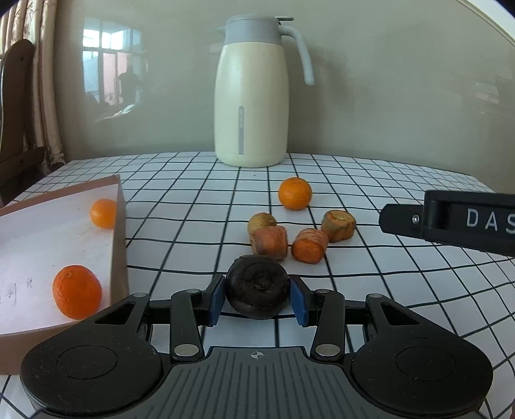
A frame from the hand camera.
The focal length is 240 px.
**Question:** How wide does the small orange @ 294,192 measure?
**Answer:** roughly 39 mm

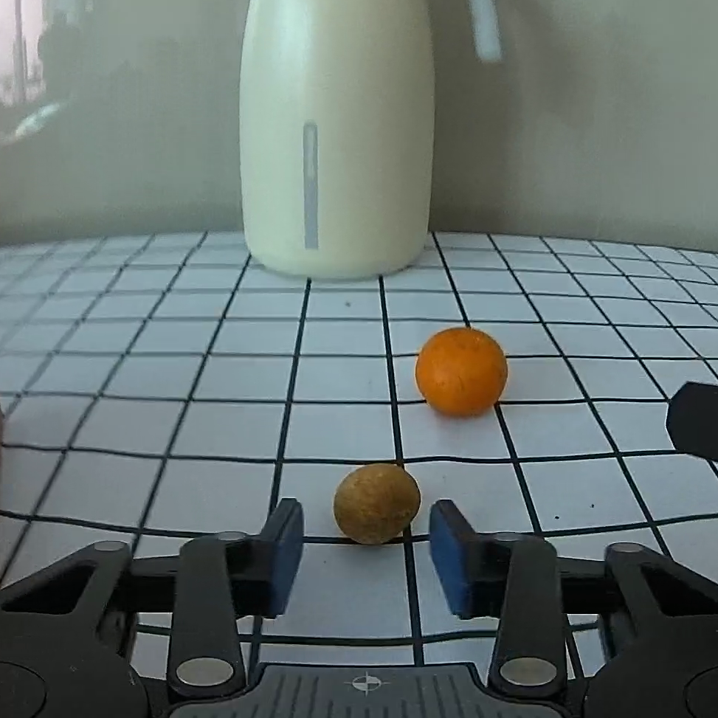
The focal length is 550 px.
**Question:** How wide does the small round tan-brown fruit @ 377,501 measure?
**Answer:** roughly 27 mm

